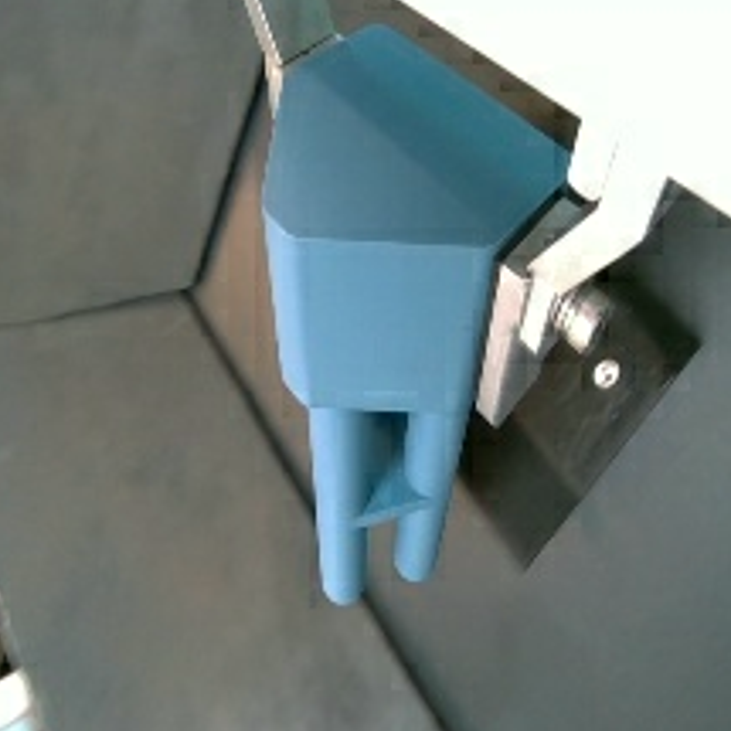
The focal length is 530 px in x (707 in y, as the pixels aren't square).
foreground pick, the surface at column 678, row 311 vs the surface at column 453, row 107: The surface at column 453, row 107.
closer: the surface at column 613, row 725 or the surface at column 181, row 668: The surface at column 613, row 725.
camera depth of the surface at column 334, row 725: 32.9 centimetres.
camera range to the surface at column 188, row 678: 34.9 centimetres.
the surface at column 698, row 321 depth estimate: 22.7 centimetres.
